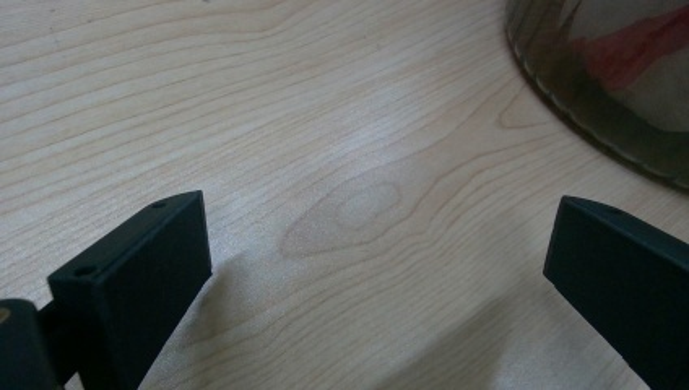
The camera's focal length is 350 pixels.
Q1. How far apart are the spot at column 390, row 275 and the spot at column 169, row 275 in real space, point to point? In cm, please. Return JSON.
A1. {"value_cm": 6.1}

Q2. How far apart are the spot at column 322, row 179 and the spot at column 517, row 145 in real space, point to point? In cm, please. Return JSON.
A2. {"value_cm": 7.7}

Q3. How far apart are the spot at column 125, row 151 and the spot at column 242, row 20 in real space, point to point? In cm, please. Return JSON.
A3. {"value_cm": 7.9}

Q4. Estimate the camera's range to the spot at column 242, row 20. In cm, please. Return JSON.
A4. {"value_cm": 15.6}

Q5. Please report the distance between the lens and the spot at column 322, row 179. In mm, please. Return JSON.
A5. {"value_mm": 120}

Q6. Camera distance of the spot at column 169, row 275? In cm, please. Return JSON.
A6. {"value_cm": 7.1}

